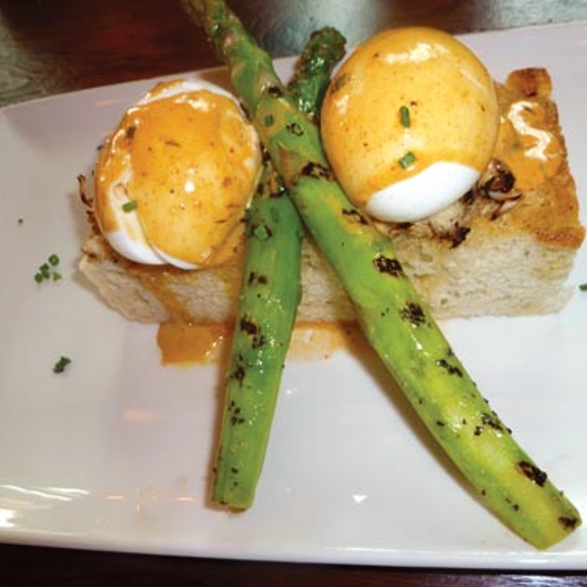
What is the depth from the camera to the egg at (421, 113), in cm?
17.6
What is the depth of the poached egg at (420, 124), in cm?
17.6
